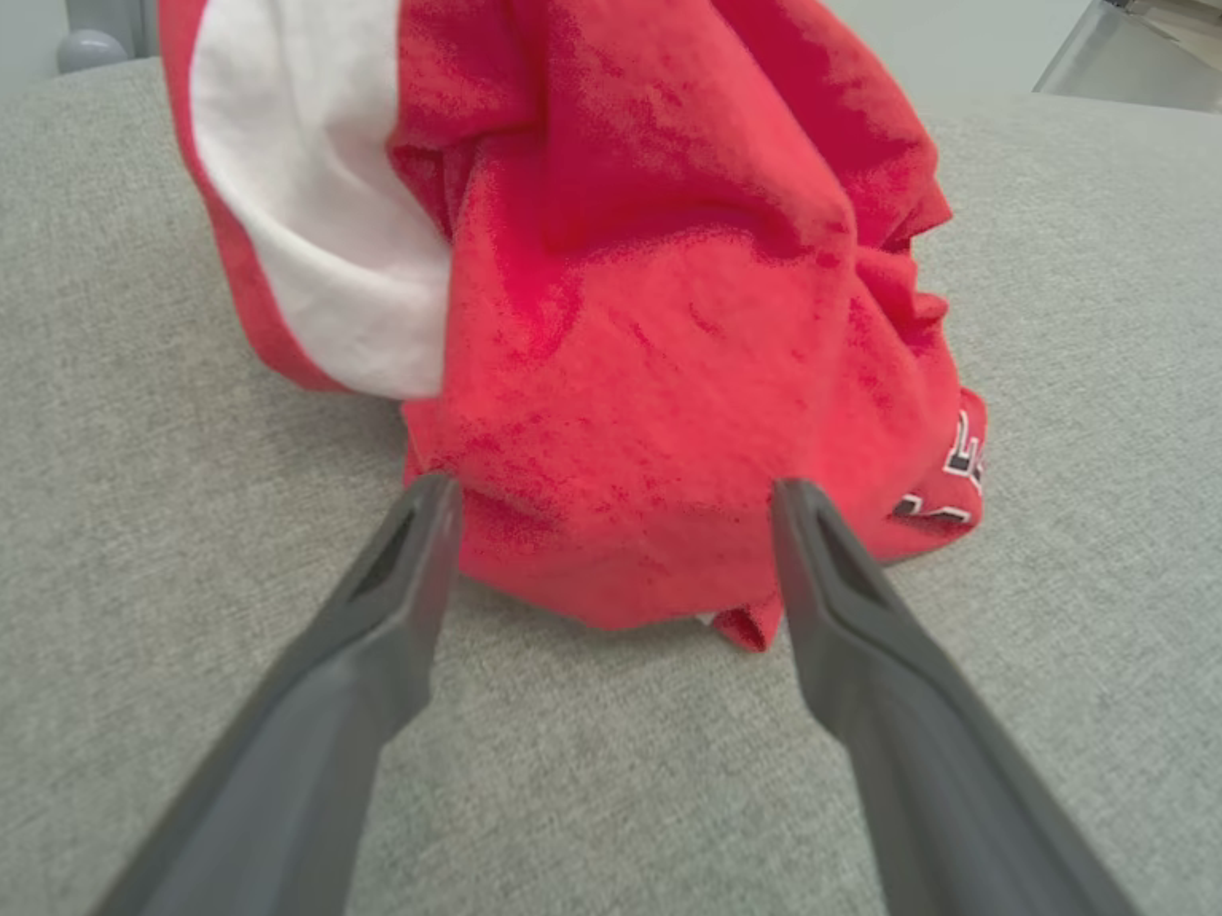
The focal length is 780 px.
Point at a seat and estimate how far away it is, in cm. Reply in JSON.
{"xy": [1159, 660], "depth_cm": 17.4}
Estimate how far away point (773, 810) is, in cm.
13.3
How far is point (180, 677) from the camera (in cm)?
13.5
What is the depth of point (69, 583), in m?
0.146
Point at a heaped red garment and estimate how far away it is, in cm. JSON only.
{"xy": [604, 262], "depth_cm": 12.3}
